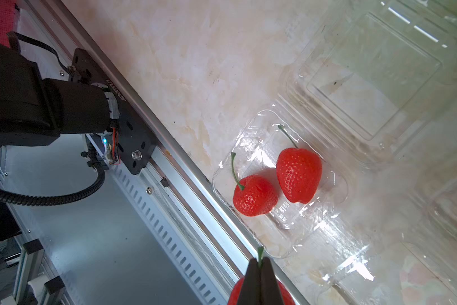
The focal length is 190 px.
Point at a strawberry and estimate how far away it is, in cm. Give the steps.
Pixel: (298, 161)
Endpoints: (276, 163), (321, 166)
Size in pixels = sqrt((321 - 276)**2 + (166 - 163)**2) = 45 px
Real size ~ 3.7 cm
Distance = focal length * real size / size in pixels = 190 * 3.7 / 45 = 15.6 cm
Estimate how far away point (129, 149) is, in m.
0.27
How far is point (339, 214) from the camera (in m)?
0.17
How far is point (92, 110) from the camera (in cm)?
23.0
